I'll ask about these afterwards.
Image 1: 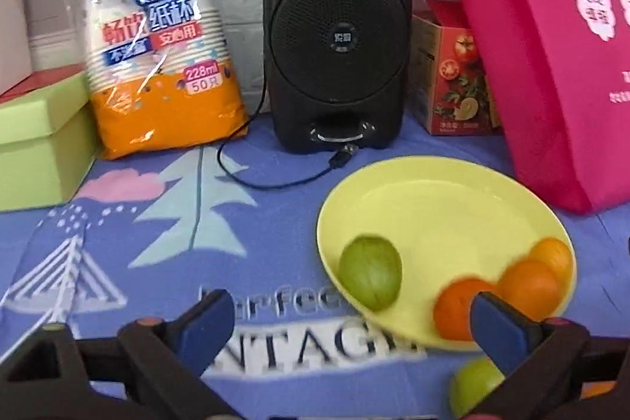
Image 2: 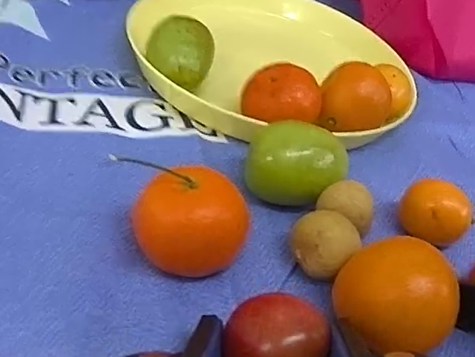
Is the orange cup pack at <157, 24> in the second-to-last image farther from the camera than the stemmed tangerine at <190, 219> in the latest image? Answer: Yes.
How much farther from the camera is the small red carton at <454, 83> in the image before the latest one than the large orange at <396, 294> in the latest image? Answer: 244 millimeters.
